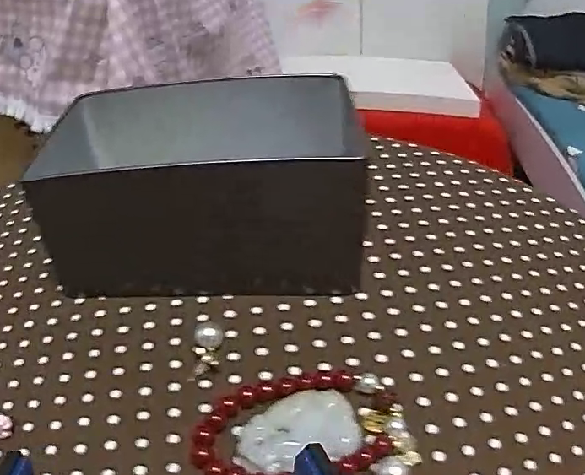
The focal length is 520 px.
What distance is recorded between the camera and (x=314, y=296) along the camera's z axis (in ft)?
0.77

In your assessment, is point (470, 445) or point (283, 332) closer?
point (470, 445)

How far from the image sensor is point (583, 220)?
286mm

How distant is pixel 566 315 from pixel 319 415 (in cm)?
13.8

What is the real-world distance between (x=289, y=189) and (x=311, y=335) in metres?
0.06

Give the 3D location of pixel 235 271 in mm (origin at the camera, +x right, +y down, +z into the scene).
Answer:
(-25, 15, 226)

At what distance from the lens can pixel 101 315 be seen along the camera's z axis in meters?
0.23

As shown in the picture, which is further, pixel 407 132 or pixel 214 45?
pixel 407 132

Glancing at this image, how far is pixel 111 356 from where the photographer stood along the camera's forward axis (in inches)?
8.08

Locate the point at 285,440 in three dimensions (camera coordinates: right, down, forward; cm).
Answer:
(-0.1, 6.8, 16.7)

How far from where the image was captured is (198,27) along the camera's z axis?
94.1cm

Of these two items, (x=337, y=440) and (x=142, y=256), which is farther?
(x=142, y=256)

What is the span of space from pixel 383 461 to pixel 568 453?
0.08 m

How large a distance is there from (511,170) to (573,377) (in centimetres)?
121.3

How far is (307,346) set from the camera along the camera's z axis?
21.1cm

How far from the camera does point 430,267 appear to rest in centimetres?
25.1

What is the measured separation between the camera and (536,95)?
1.20 meters

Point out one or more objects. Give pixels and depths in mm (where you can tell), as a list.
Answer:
- pearl earring (208, 338): 204 mm
- table (549, 417): 183 mm
- stone pendant (300, 438)
